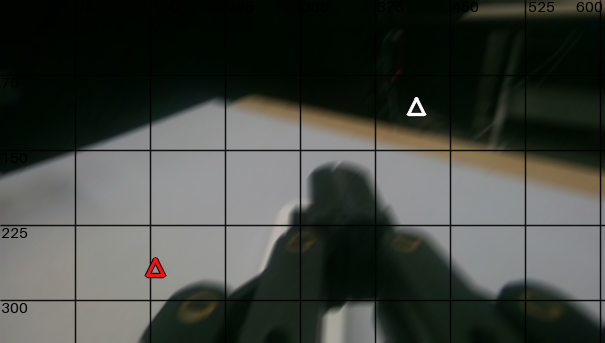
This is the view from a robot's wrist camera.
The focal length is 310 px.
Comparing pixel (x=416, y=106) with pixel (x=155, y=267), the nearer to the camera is pixel (x=155, y=267).
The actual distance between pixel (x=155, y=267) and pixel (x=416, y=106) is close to 2.13 m.
